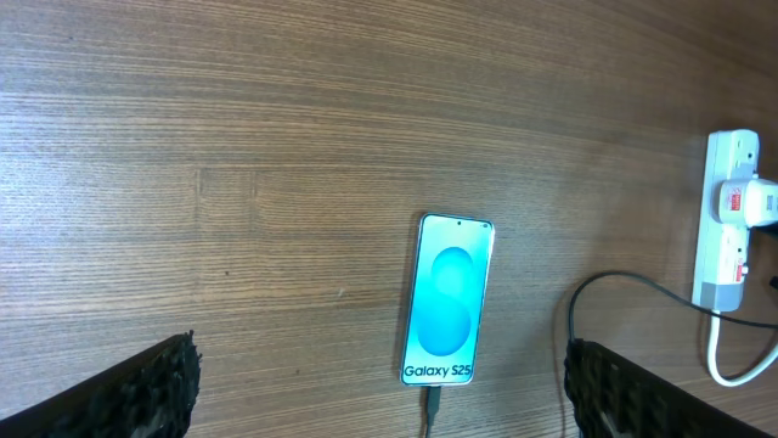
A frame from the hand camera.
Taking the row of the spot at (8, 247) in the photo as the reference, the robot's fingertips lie below it.
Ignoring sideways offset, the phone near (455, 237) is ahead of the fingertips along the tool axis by 224 millimetres.
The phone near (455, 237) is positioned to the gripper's right.
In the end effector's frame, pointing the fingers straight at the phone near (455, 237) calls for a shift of 56 millimetres to the right and 89 millimetres down.
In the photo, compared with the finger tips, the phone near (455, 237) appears higher.
